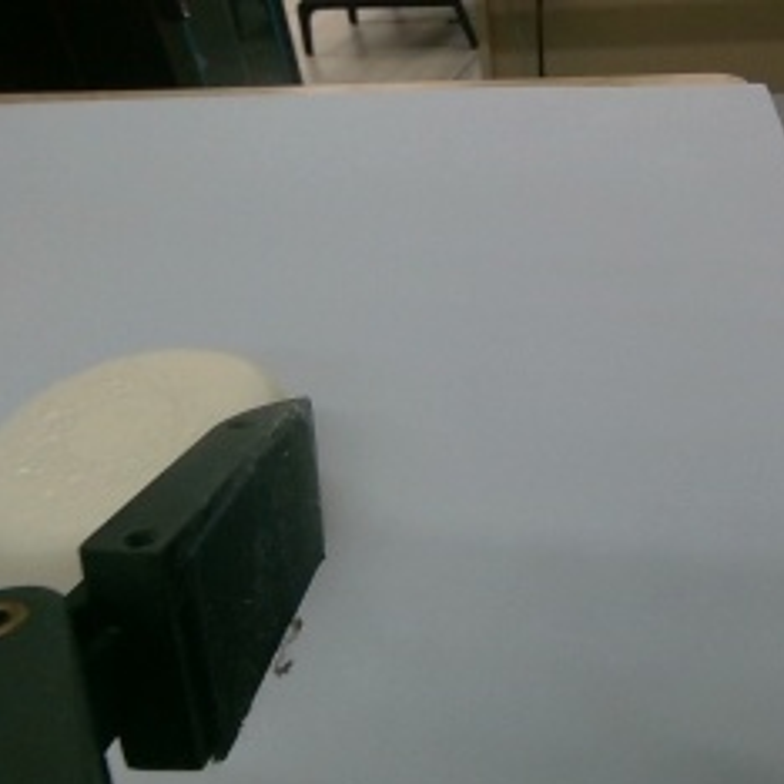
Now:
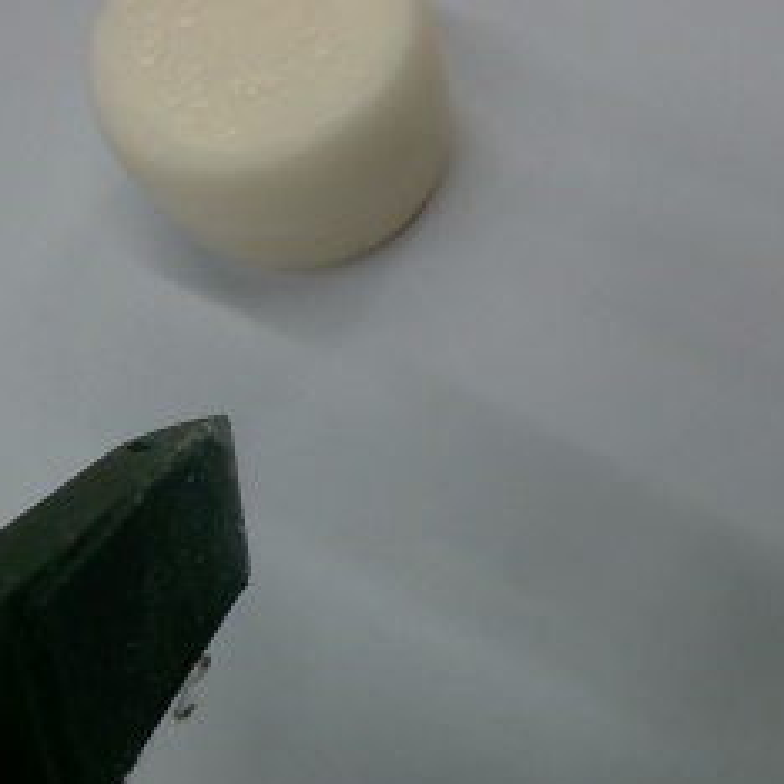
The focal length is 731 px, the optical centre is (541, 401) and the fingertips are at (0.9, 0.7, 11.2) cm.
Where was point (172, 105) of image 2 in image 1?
[46, 497]
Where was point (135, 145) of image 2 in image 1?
out of view
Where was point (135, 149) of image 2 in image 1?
out of view
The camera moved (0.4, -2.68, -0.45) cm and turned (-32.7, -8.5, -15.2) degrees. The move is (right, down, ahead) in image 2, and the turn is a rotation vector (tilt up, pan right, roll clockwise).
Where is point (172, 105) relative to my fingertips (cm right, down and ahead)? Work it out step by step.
Same point in image 1: (46, 497)
Lens distortion: small
Without the rotation = (46, 497) rotated by (32.7, 8.5, 15.2) degrees = (184, -63)
Parallax in y = -63 - 105 = -168 px
Pixels from centre = -63 - 401 = -464 px
Depth = (focal length · move down - pixels from centre · move ahead) / parallax = (731 · (-2.68) - (-464) · (-0.45)) / (-168) = (-1959.08 - 208.8) / (-168) = -2167.88 / (-168) = 12.9 cm
Right of the camera = (x - centre x) · depth / focal length = (172 - 541) · 12.9 / 731 = -6.5 cm
Down from the camera = (y - centre y) · depth / focal length = (105 - 401) · 12.9 / 731 = -5.2 cm
From the fingertips = (right, down, depth) - fingertips = (-6.5, -5.2, 12.9) - (0.9, 0.7, 11.2) = (-7.4, -5.9, 1.7) cm
Between the fingers? no
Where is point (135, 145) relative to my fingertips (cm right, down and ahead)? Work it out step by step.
Same point in image 1: out of view, so can't triangulate
Estimated depth ≈ 12.5 cm
Right of the camera = (x - centre x) · depth / focal length = (135 - 541) · 12.5 / 731 = -6.9 cm
Down from the camera = (y - centre y) · depth / focal length = (145 - 401) · 12.5 / 731 = -4.4 cm
From the fingertips = (right, down, depth) - fingertips = (-6.9, -4.4, 12.5) - (0.9, 0.7, 11.2) = (-7.8, -5.1, 1.3) cm
Between the fingers? no
